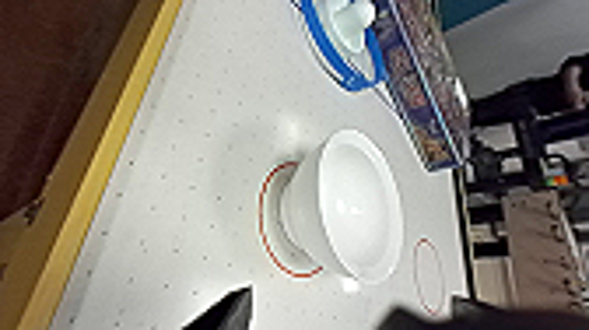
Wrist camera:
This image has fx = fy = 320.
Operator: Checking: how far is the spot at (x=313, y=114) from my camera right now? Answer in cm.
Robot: 41.8cm.
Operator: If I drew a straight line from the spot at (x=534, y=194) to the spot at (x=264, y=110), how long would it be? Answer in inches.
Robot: 86.3in.
